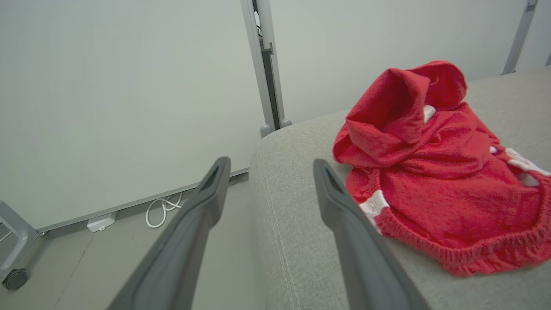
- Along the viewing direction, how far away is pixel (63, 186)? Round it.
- 69 cm
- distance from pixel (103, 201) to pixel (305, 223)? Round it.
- 84 cm
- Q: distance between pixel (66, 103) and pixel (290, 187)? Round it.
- 69 cm
